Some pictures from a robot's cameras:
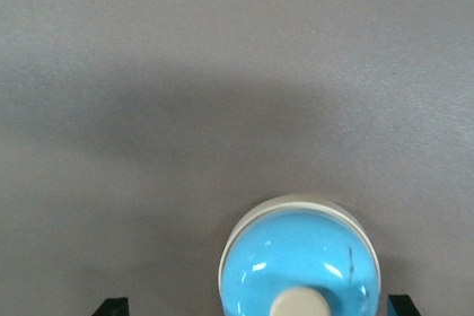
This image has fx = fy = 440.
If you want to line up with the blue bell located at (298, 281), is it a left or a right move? right
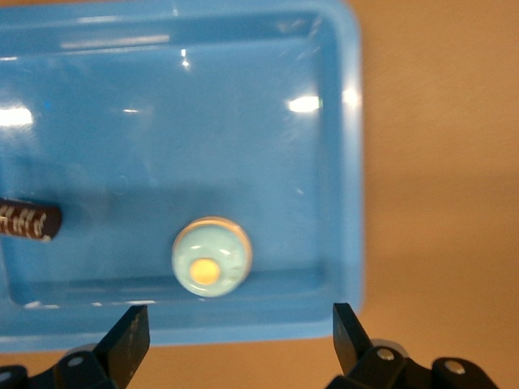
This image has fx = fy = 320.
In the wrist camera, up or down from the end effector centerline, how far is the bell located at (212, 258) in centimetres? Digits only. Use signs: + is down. -0.5
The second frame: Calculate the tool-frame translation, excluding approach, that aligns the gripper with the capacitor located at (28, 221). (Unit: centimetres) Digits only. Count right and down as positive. -17.5, -2.9
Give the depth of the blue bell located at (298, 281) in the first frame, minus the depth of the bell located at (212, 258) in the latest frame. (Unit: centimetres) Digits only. -8.7
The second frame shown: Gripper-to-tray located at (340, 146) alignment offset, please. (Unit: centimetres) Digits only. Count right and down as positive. 7.1, -8.8
